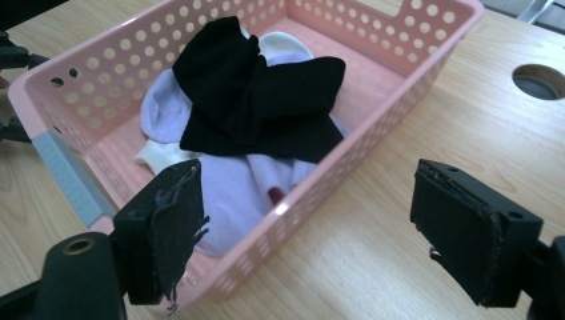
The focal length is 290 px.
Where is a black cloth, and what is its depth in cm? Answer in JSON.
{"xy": [261, 104], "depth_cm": 23.7}
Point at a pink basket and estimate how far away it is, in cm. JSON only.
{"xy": [77, 96], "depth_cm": 23.6}
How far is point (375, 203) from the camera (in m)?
0.23
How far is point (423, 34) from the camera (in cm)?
25.5
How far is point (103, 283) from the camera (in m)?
0.05
